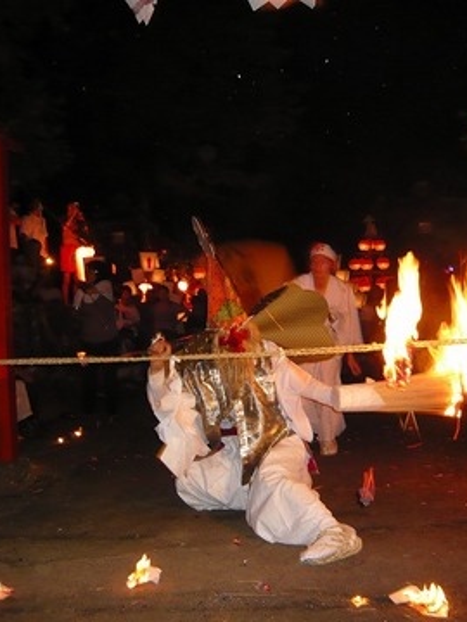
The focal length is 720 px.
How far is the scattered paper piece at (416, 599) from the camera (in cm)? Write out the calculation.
Opposite edges: (388, 596), (449, 606)
True span: about 31.8 cm
Span in the image = sqrt((449 - 388)^2 + (606 - 596)^2) = 62 px
Distance = focal length * true span / span in the image = 720 * 31.8 / 62 = 369.3 cm
